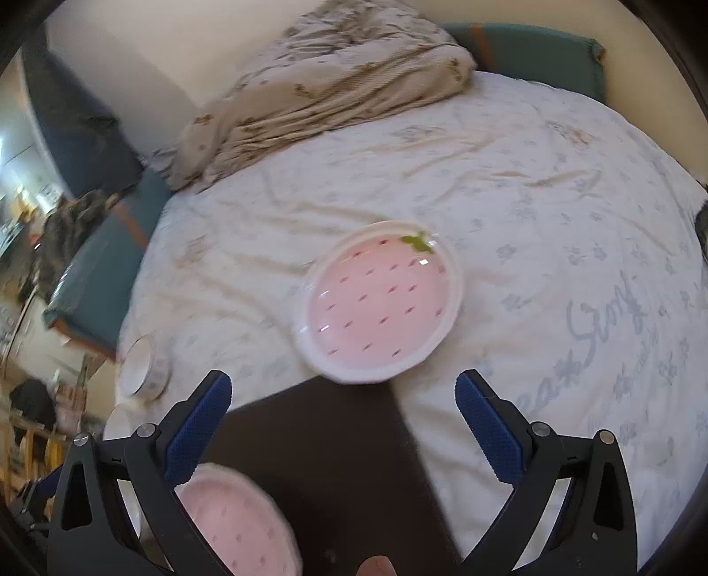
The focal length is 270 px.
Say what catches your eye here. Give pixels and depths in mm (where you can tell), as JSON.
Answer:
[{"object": "smaller pink strawberry plate", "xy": [381, 308], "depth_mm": 302}, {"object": "large plate", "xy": [235, 527]}]

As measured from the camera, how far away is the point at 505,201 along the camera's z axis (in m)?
0.307

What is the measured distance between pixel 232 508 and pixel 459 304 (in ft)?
1.040

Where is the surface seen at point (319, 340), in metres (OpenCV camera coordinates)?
(-0.026, 0.052, 0.309)

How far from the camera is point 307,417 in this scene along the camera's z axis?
26.6cm

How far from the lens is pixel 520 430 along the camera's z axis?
0.062 metres

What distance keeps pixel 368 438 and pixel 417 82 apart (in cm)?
80.1

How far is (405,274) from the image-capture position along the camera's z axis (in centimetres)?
30.7

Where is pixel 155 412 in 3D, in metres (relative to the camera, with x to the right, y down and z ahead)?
(-0.310, 0.194, 0.342)

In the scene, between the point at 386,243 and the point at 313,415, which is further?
the point at 386,243

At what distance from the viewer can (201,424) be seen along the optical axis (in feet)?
0.257

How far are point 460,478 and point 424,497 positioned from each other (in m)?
0.036

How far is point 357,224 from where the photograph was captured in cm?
38.3

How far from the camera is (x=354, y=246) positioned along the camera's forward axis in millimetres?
355

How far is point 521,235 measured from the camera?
0.270m

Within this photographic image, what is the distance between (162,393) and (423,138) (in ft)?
2.236

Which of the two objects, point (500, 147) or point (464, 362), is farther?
point (500, 147)

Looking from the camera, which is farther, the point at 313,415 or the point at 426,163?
the point at 426,163
